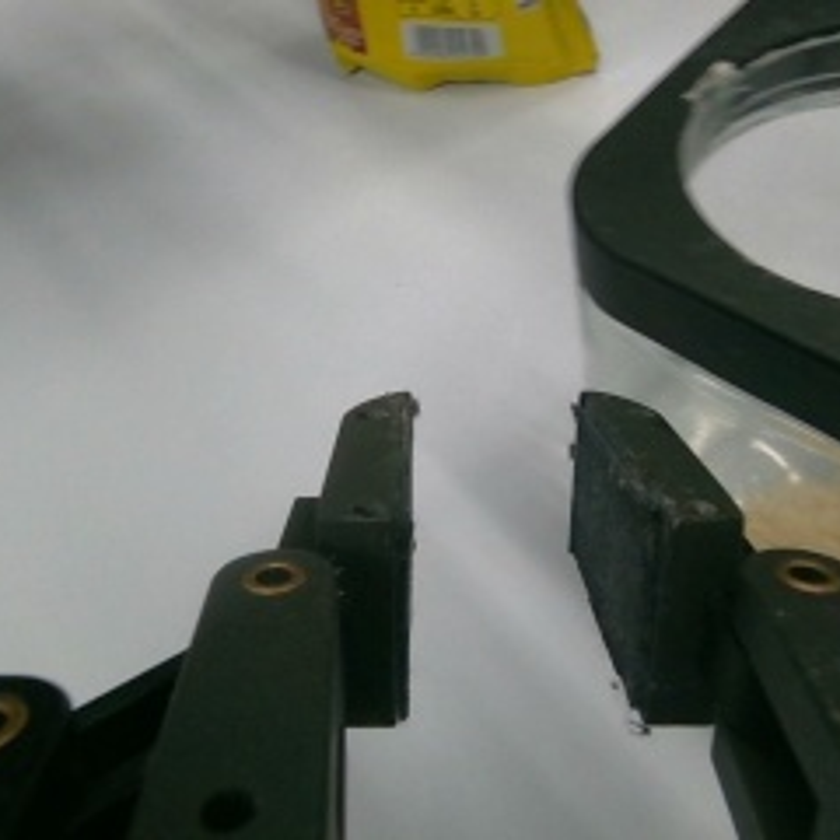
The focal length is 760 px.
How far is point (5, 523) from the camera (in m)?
0.207
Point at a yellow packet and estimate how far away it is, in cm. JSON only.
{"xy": [428, 43], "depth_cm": 24.6}
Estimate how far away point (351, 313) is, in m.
0.219
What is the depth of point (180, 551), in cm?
19.0
